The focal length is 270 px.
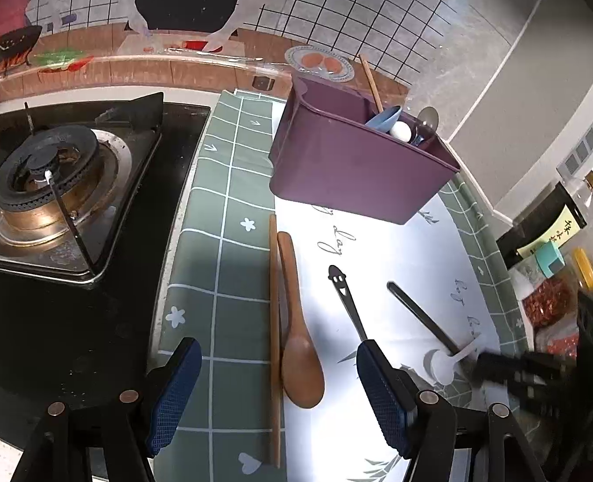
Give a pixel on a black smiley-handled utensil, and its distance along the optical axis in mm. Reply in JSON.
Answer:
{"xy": [347, 298], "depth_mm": 225}

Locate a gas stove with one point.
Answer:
(43, 192)

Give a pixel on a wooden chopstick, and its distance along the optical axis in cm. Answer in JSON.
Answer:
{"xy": [274, 324], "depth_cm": 18.5}

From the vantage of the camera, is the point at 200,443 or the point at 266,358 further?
the point at 266,358

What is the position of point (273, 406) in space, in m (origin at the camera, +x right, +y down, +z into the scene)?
(-0.013, 0.106, 0.150)

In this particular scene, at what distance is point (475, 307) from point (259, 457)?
0.31 meters

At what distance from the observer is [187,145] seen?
270mm

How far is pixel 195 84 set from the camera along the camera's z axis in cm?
36.5

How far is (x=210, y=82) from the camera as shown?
1.209 feet

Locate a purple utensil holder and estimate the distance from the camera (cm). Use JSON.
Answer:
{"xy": [347, 166], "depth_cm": 24.0}

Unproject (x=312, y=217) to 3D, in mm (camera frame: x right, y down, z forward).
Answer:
(16, -23, 272)

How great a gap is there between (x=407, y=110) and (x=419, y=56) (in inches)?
4.56

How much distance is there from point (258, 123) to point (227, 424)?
1.168 ft

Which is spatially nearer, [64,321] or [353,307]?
[64,321]

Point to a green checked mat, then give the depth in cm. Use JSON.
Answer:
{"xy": [228, 280], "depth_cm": 19.4}

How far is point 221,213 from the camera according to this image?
227 mm

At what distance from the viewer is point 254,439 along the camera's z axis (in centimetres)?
13.3

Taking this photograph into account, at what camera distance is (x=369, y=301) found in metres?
0.23

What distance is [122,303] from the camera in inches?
5.97

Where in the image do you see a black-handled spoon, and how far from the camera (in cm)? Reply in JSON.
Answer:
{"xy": [426, 320], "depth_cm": 24.3}

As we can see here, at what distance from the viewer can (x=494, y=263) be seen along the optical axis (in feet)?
1.15

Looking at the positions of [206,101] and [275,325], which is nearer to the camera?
[275,325]

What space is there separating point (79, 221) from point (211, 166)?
0.14 m
